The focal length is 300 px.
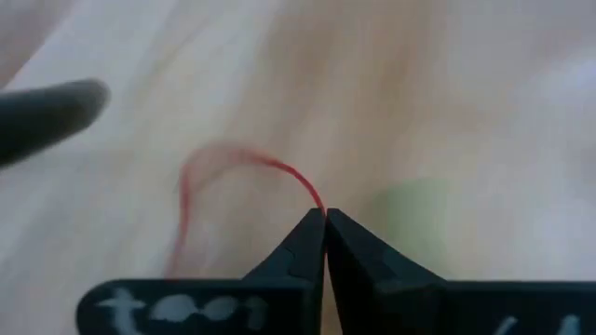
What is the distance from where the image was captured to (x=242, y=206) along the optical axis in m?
0.12

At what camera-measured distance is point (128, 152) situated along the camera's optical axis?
4.87 inches

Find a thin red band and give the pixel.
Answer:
(293,171)

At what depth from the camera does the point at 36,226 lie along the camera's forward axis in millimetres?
111

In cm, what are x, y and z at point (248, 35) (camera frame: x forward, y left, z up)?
(14.9, 2.6, 6.7)

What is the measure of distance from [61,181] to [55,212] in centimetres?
1.2

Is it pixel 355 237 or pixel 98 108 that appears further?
pixel 98 108

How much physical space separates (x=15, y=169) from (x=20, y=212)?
0.02 meters

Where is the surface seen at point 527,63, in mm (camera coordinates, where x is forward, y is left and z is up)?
(161, -123, 58)

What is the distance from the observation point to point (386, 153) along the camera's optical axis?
0.443 ft

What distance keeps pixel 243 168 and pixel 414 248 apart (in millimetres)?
77

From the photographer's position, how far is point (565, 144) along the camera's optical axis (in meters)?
0.15

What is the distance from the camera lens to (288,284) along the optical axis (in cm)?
3.6

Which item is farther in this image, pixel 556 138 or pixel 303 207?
pixel 556 138

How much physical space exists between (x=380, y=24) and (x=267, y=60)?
0.07 meters

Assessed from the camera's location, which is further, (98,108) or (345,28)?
(345,28)

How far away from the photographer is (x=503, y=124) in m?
0.15

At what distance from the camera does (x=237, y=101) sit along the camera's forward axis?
136 mm
